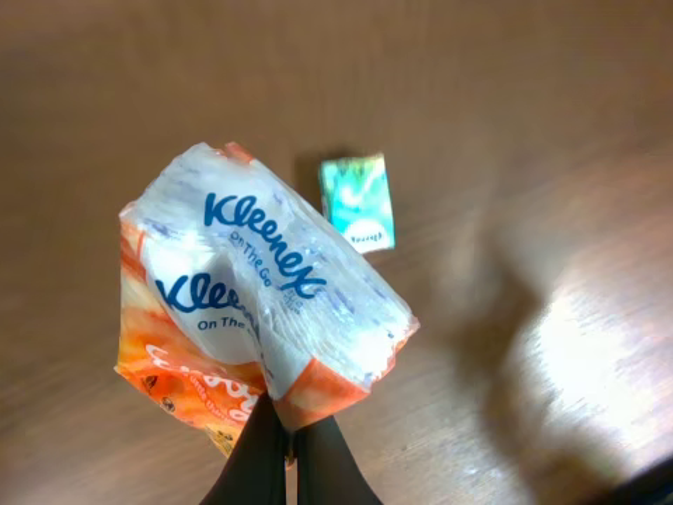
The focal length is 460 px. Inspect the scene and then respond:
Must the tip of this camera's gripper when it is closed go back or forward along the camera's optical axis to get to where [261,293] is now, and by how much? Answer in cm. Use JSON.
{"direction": "back", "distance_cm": 1.8}

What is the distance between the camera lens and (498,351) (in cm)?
44.2

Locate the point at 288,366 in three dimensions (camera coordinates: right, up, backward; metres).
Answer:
(-0.008, -0.019, -0.073)

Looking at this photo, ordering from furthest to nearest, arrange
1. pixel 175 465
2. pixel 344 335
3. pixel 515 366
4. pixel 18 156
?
pixel 515 366 → pixel 175 465 → pixel 18 156 → pixel 344 335

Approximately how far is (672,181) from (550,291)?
174 millimetres

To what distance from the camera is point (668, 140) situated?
48.2 cm

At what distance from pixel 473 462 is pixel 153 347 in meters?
0.422

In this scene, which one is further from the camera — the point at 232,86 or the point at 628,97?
the point at 628,97

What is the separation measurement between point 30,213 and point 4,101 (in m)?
0.088

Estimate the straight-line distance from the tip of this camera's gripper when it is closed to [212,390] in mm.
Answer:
18

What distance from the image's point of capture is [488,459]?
444 mm

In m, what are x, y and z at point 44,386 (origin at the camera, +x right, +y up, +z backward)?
(-0.232, -0.107, -0.340)

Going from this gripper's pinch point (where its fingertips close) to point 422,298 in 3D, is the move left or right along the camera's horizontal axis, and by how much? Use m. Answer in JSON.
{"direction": "right", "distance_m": 0.086}

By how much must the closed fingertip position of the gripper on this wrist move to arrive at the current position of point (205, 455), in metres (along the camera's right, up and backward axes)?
(-0.101, -0.137, -0.280)

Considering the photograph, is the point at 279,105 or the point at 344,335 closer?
the point at 344,335

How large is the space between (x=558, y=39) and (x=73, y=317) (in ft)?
1.637

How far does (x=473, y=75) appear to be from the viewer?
425 millimetres

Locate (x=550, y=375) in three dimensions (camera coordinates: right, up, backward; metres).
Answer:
(0.205, -0.119, -0.457)

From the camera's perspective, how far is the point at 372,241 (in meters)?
0.375

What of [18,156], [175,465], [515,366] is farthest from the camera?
[515,366]

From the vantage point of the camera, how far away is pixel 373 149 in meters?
0.403

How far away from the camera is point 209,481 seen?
37.6 cm

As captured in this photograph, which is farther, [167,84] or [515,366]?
[515,366]

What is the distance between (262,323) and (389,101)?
14.40 inches

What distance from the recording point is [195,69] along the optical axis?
36.3 cm

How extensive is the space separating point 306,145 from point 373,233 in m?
0.095

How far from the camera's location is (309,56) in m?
0.386
